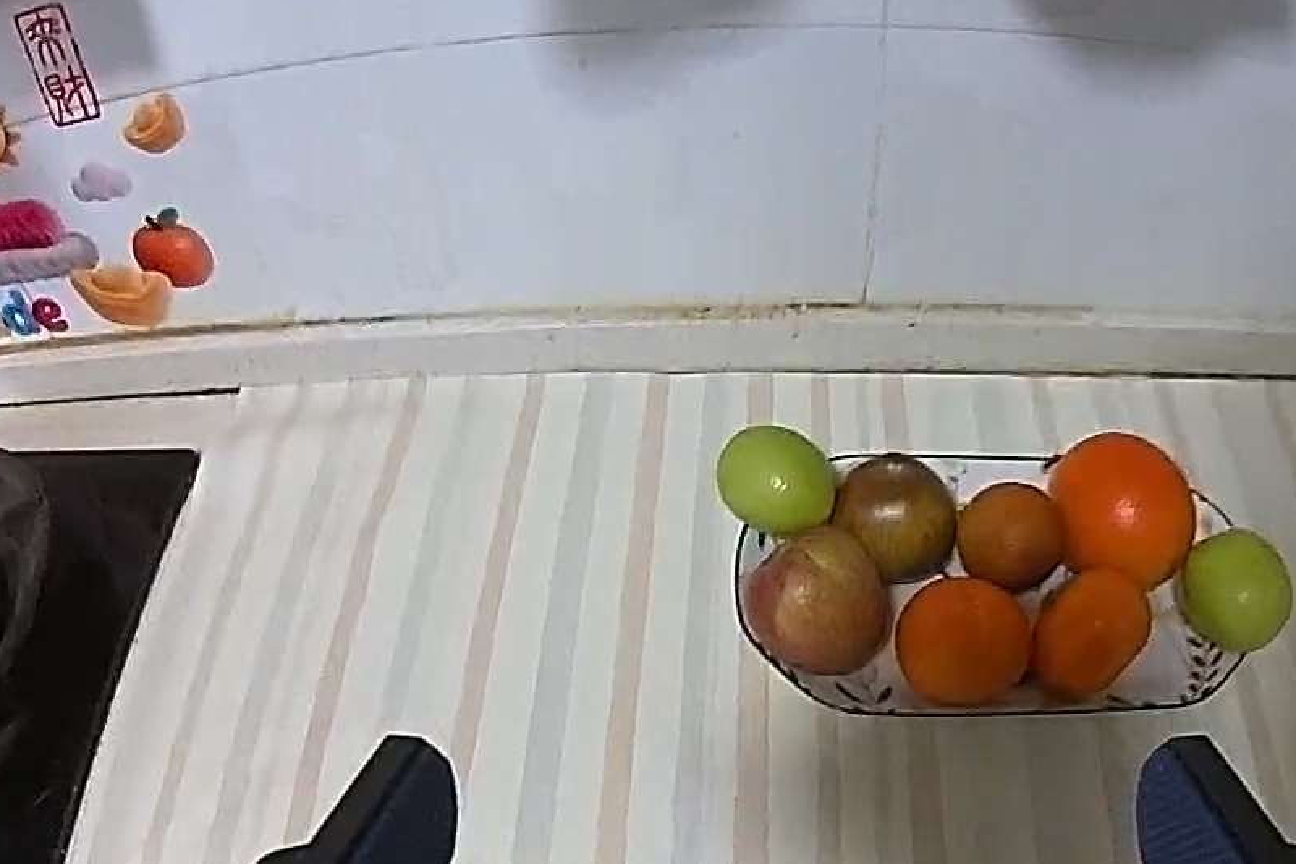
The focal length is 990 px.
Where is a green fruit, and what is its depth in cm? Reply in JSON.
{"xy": [780, 486], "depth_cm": 46.9}
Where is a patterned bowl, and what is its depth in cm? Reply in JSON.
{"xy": [1175, 669], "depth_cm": 46.8}
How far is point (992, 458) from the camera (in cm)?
54.9
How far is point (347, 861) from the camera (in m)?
0.09
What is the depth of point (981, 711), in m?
0.44
